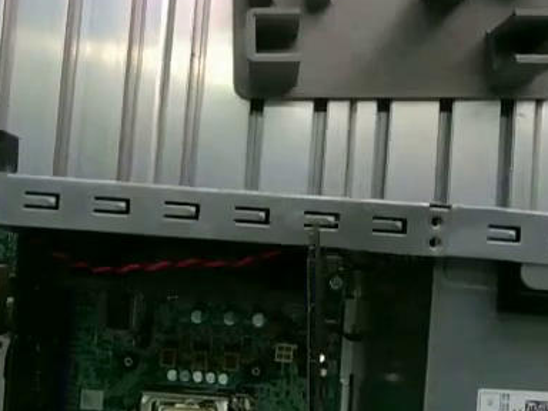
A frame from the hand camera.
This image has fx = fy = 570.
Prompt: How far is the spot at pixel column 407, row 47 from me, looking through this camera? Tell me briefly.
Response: Close to 0.355 metres.

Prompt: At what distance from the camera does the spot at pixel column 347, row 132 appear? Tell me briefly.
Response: Around 0.357 metres.

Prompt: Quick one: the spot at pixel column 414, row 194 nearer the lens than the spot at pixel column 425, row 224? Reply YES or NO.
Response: NO

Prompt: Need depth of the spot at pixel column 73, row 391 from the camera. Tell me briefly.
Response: Approximately 0.328 metres.

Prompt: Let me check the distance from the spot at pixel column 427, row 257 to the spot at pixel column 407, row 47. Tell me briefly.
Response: Somewhere around 0.193 metres.

